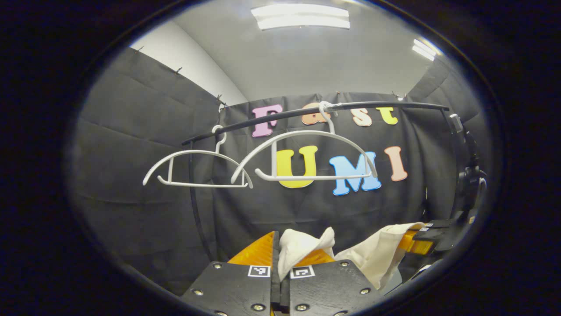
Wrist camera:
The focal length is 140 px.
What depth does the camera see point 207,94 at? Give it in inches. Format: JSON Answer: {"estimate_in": 44.4}
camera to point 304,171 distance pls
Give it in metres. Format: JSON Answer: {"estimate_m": 0.877}
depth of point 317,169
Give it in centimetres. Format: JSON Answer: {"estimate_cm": 87.1}
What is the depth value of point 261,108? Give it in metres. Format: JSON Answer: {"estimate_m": 1.190}
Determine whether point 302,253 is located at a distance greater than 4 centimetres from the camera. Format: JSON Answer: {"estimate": true}
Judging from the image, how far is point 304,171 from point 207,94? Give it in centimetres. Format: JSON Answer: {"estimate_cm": 123.9}
